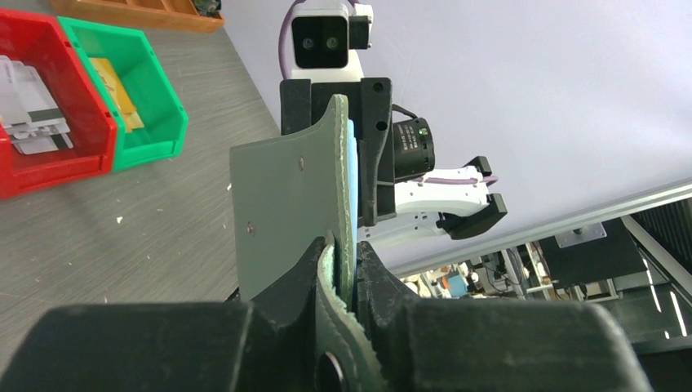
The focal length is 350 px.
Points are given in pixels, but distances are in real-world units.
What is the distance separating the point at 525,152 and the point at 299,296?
86.4cm

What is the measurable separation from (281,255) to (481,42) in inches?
30.00

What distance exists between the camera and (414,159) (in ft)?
1.10

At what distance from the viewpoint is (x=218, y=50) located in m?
0.80

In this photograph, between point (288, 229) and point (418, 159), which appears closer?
point (288, 229)

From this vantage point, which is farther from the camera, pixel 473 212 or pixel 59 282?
pixel 473 212

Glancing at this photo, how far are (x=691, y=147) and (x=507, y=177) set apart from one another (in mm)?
361

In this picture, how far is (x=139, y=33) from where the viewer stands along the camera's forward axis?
1.649 ft

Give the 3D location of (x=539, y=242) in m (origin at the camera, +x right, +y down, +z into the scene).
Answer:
(0.556, 0.125, 1.003)

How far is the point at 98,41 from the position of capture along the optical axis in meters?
0.47

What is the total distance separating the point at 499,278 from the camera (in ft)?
3.60

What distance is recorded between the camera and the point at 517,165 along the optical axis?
2.740 feet

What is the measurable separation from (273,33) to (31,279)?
27.72 inches

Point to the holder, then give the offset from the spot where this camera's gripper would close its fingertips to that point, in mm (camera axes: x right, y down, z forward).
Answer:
(294,204), offset (-22, -15, 17)

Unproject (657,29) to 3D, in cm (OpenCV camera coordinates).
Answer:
(60.9, -32.9, 68.4)

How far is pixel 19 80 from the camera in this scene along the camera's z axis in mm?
395

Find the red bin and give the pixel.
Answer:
(73, 155)

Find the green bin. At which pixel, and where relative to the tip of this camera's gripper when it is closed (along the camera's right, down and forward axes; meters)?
(151, 122), offset (-0.297, -0.134, 0.390)

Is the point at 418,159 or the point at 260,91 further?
the point at 260,91

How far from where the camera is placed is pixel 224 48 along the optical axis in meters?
0.83
